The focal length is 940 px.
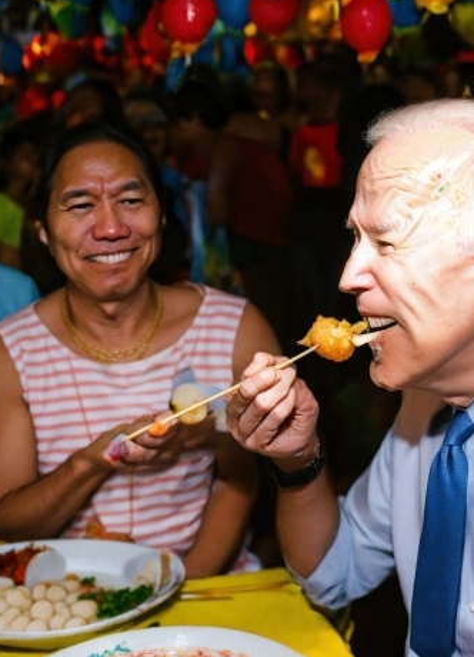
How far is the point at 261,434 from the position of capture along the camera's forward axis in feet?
7.07

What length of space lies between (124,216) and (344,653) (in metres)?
1.56

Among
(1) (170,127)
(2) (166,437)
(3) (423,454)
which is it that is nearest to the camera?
(3) (423,454)

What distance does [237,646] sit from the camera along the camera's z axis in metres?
2.09

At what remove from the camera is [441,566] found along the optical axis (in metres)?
2.01

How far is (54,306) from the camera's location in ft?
10.6

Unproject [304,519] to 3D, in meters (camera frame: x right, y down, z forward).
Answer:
(0.17, 0.47, 2.33)

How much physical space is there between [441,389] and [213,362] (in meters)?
1.26

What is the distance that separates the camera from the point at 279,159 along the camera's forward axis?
6.79 metres

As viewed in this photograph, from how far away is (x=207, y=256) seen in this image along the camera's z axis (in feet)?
26.2

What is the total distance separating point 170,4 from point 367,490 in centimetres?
312

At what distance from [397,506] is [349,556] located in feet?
0.80

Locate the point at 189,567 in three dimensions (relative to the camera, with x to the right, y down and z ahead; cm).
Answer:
(-15, 74, 292)

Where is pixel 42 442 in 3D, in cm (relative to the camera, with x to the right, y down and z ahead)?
(-63, 37, 309)

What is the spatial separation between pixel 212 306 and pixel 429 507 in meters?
1.37

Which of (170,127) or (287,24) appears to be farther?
(170,127)

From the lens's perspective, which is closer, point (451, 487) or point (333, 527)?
point (451, 487)

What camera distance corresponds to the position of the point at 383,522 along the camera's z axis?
7.88 ft

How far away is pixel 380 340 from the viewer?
192 cm

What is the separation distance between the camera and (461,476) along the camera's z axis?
78.6 inches

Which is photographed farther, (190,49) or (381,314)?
(190,49)

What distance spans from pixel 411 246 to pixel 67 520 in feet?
5.07

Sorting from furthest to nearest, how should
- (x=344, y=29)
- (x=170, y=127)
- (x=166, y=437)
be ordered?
(x=170, y=127) → (x=344, y=29) → (x=166, y=437)
